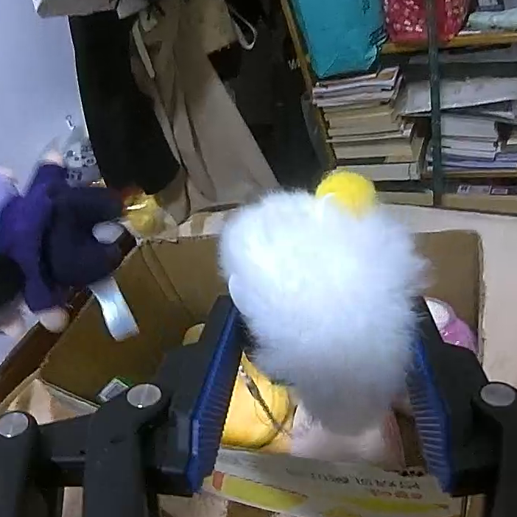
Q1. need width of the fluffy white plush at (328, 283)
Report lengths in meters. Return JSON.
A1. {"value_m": 0.043}

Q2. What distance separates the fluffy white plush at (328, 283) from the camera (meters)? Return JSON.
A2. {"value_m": 0.097}

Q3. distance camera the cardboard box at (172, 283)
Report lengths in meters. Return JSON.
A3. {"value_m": 0.348}

